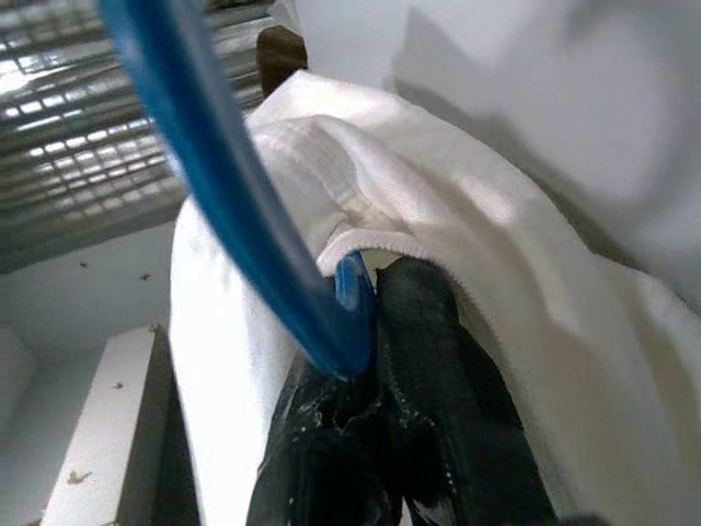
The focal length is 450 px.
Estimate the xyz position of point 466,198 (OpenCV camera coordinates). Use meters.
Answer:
(0.033, -0.017, 0.127)

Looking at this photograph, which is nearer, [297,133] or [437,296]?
[437,296]

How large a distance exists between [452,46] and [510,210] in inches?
5.92

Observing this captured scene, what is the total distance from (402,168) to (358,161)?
0.49 inches

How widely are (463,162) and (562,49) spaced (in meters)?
0.055

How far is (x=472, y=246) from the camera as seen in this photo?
0.101m

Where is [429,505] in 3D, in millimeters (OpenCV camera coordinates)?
(10, 32, 57)

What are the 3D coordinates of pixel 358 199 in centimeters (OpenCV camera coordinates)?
(0.2, -1.6, 12.2)

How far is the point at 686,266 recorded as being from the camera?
105mm

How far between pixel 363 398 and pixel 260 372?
0.134ft

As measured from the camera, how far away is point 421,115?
169mm

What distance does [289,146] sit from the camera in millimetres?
127

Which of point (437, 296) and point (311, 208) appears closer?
point (437, 296)

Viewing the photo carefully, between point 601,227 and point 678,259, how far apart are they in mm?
23

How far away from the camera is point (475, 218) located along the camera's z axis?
0.119 m

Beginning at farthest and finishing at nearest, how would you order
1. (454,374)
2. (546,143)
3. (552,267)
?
(546,143) → (552,267) → (454,374)

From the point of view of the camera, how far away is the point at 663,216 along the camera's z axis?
0.114 m

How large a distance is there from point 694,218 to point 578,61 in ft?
0.214

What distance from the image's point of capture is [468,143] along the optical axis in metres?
0.153

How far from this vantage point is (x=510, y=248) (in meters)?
0.112

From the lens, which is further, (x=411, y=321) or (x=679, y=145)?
(x=679, y=145)

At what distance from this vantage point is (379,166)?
0.399ft

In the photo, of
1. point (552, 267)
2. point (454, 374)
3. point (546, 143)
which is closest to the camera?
point (454, 374)
